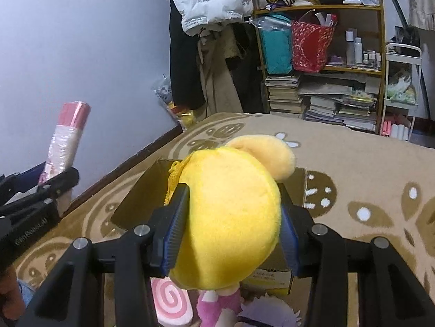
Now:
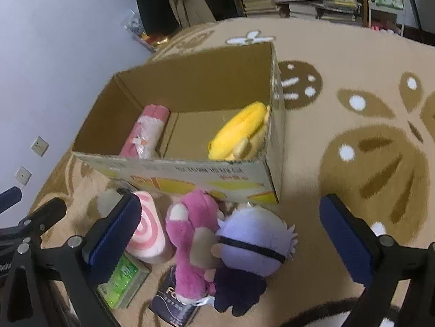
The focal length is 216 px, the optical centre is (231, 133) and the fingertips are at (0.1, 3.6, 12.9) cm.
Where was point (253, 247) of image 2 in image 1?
[268, 326]
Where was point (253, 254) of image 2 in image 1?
out of view
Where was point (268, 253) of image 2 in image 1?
out of view
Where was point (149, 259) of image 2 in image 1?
[171, 325]
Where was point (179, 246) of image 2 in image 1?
[207, 321]
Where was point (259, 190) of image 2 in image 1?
[278, 286]
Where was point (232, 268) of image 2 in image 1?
out of view
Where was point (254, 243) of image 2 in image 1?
[269, 324]
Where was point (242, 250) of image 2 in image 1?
out of view
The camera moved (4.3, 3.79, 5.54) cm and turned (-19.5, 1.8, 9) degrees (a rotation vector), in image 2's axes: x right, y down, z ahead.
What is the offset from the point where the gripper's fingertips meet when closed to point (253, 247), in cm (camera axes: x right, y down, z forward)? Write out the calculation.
Match in image 1: (268, 326)
Lens distortion: too large to triangulate
Depth ≈ 16.3 cm
Right of the camera ≈ 1.9 cm
Down from the camera ≈ 9.6 cm
From the fingertips = (right, down, depth) - fingertips = (1.9, 9.6, 16.3) - (0.1, 3.6, 12.9) = (1.8, 6.0, 3.4) cm
Between the fingers? no
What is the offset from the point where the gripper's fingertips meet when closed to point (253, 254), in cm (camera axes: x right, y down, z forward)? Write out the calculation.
Match in image 1: out of view, so can't triangulate
Depth ≈ 16.0 cm
Right of the camera ≈ 1.9 cm
Down from the camera ≈ 10.1 cm
From the fingertips = (right, down, depth) - fingertips = (1.9, 10.1, 16.0) - (0.1, 3.6, 12.9) = (1.8, 6.5, 3.1) cm
Between the fingers? no
